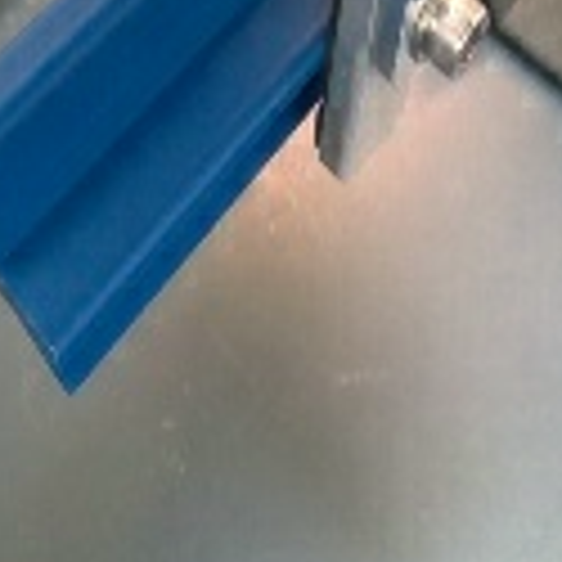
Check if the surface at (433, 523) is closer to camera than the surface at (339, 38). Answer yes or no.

No

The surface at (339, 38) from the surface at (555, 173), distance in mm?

The distance is about 153 millimeters.

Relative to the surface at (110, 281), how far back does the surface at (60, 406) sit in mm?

Roughly 90 millimeters farther from the camera.

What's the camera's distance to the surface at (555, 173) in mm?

Close to 247 millimeters.

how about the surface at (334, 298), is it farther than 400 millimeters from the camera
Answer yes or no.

No

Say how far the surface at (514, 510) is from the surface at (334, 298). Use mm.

67 millimeters

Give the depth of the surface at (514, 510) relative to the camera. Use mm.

That's 205 millimeters.

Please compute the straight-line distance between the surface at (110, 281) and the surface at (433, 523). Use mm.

I get 122 millimeters.

